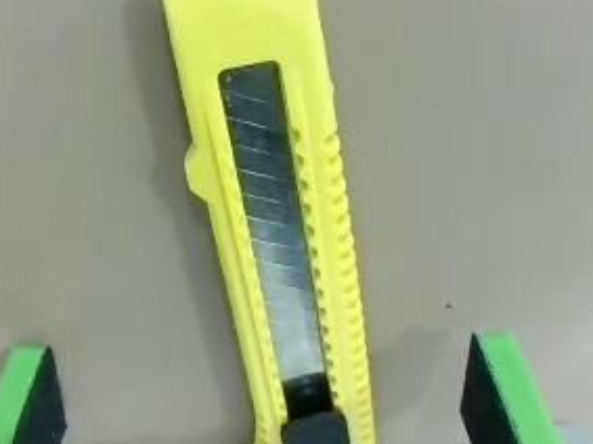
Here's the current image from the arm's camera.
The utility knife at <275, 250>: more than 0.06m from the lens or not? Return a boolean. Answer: True
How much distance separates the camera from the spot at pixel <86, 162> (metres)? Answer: 0.127m
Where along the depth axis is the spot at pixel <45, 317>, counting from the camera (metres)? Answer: 0.144m
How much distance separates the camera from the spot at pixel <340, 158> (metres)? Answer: 0.129m
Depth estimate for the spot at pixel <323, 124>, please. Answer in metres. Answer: 0.122m
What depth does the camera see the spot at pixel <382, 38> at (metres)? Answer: 0.124m
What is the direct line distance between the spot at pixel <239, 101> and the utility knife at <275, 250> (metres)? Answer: 0.030m
